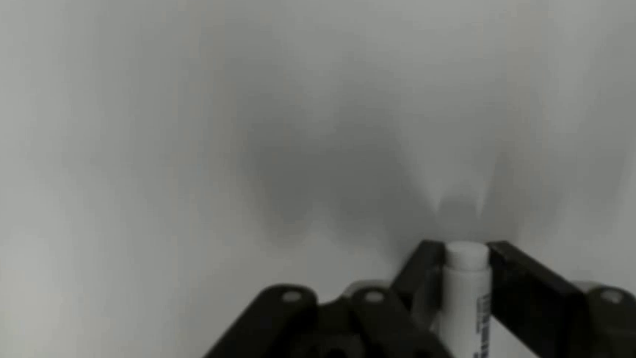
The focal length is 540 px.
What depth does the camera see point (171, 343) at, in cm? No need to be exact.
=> Roughly 18 cm
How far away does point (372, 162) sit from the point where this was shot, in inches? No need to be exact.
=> Roughly 6 in
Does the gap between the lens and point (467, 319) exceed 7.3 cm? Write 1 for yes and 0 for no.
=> 1
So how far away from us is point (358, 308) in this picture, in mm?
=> Roughly 116 mm
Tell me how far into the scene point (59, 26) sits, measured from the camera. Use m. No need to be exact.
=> Roughly 0.16 m
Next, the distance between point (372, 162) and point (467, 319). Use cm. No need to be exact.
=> Roughly 5 cm
